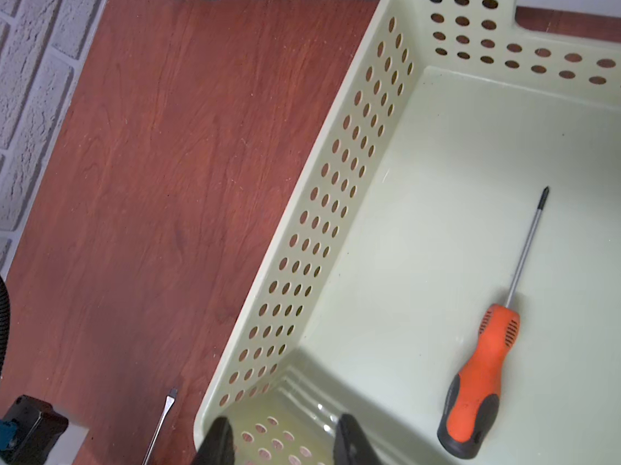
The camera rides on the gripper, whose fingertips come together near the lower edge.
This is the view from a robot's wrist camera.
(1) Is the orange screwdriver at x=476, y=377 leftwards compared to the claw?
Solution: No.
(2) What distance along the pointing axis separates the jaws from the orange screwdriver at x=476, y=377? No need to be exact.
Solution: 9 cm in the pointing direction.
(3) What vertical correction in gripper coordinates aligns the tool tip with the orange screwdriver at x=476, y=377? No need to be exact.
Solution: Move the gripper 8 cm down.
